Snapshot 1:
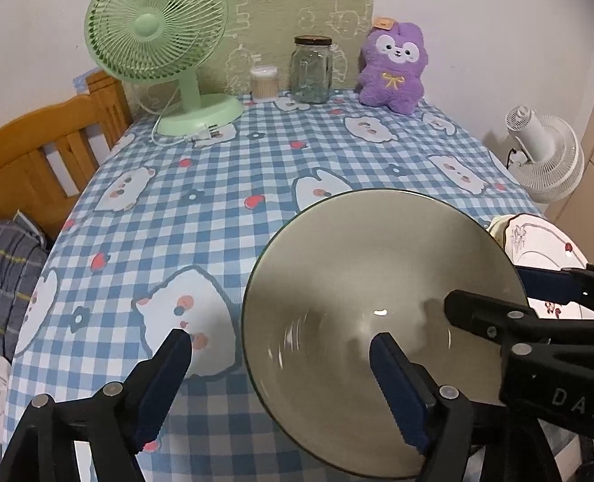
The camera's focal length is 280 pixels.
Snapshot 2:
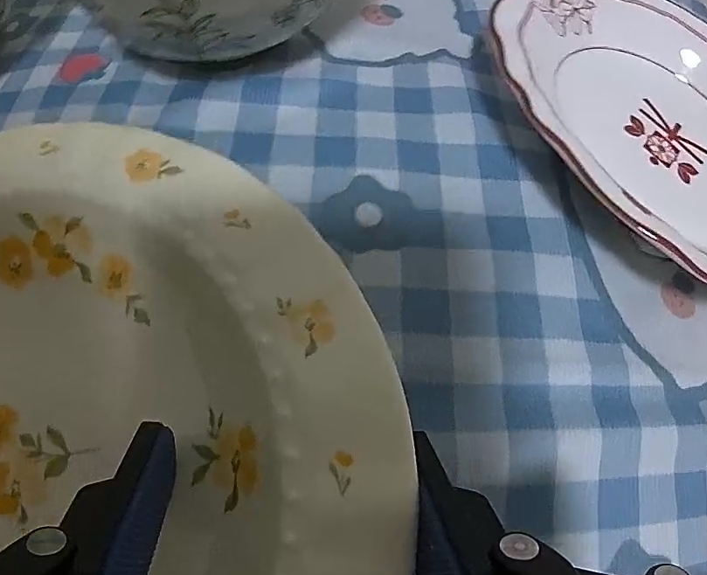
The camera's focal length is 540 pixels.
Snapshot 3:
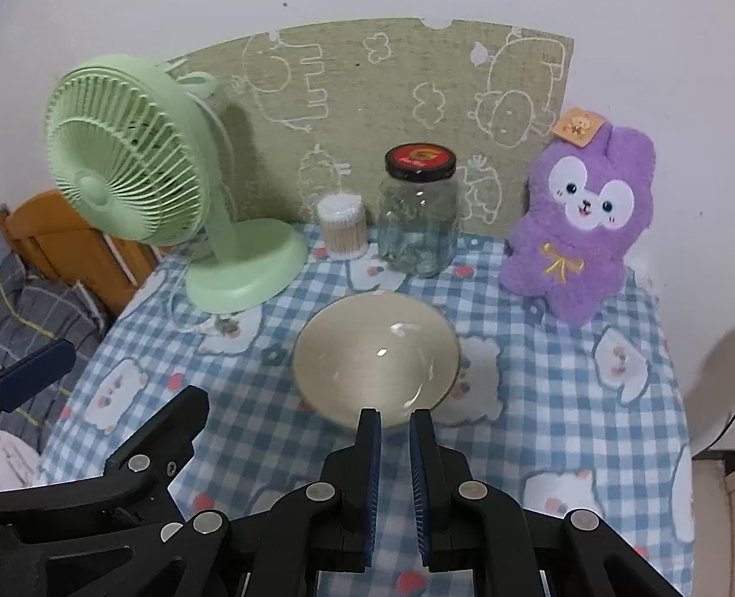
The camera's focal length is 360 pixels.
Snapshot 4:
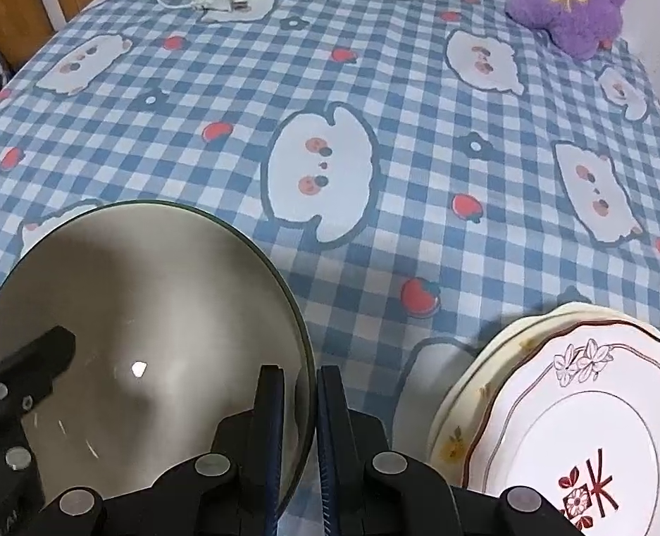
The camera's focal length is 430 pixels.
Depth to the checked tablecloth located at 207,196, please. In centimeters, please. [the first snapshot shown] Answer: The checked tablecloth located at 207,196 sits about 30.8 cm away.
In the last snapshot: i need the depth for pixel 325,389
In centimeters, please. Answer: About 10.7 cm from the camera.
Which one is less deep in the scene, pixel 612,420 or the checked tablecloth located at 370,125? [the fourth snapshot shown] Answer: It looks like pixel 612,420 is nearer.
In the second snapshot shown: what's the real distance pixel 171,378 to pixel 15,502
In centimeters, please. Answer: About 5.6 cm.
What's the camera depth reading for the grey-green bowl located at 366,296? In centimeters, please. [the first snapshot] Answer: Roughly 14.8 cm from the viewpoint.
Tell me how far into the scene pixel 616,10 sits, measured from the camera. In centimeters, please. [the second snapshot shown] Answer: Close to 21.5 cm.
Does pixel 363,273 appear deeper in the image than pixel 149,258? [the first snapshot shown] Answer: no
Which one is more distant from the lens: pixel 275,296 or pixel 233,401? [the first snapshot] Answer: It would be pixel 233,401.
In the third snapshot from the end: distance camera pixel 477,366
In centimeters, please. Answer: It's roughly 14.9 cm from the lens.
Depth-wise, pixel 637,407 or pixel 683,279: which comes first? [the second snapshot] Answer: Pretty sure it's pixel 637,407.
